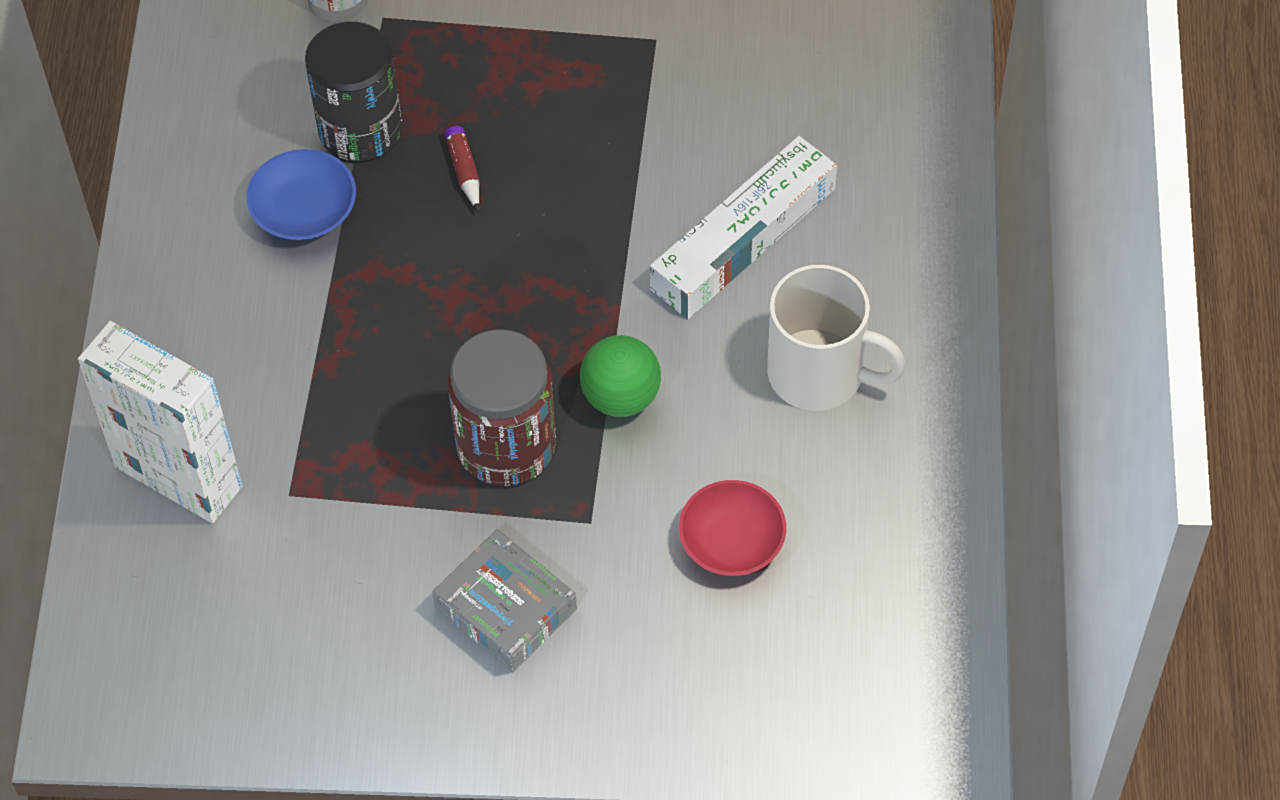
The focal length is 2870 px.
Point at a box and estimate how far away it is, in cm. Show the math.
Position in the image: (742, 227)
Endpoints: (661, 298), (824, 155)
Span in pixels = √((824 - 661)² + (298 - 155)²) = 217 px
Physical span ≈ 19.1 cm
Depth = focal length · physical span / span in pixels = 2870 · 19.1 / 217 = 252.6 cm
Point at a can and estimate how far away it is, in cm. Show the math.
Position in the image: (354, 91)
Endpoints: (343, 22), (363, 160)
Span in pixels = √((363 - 343)² + (160 - 22)²) = 139 px
Physical span ≈ 12.4 cm
Depth = focal length · physical span / span in pixels = 2870 · 12.4 / 139 = 256.0 cm
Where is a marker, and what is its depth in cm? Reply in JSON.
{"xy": [463, 163], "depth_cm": 247.9}
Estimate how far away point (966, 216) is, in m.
2.47
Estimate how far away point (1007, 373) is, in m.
2.88
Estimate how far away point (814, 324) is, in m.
2.40
